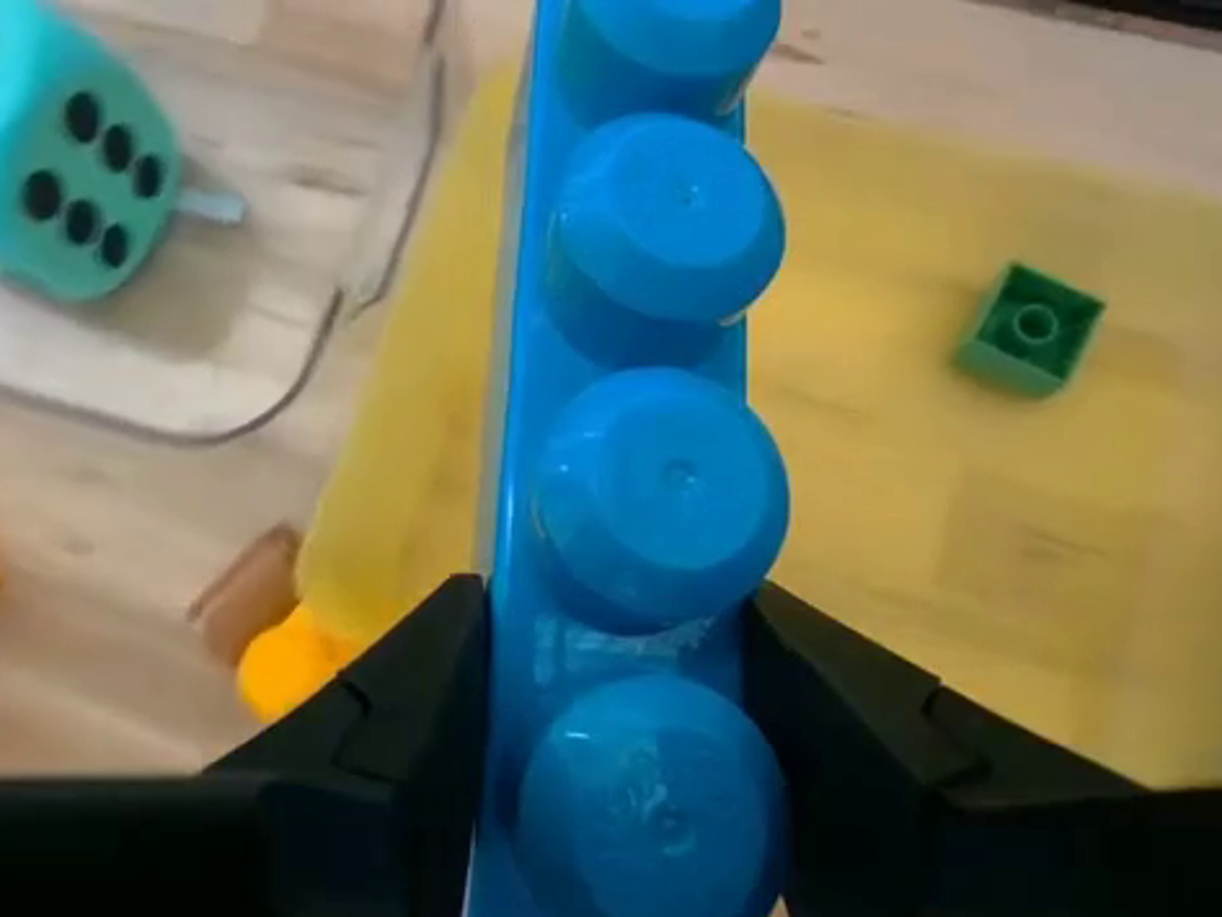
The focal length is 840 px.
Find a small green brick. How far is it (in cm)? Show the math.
Position in the image: (1024, 347)
Endpoints: (1002, 386), (1055, 280)
Apparent span = √((1055 − 1002)² + (386 − 280)²) = 119 px
True span ≈ 3.6 cm
Distance from the camera = focal length × true span / apparent span = 840 × 3.6 / 119 = 25.4 cm
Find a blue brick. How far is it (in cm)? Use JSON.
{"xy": [631, 481], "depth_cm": 8.0}
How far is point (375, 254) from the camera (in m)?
0.320
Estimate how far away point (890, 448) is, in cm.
28.4
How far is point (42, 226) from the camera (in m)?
0.272
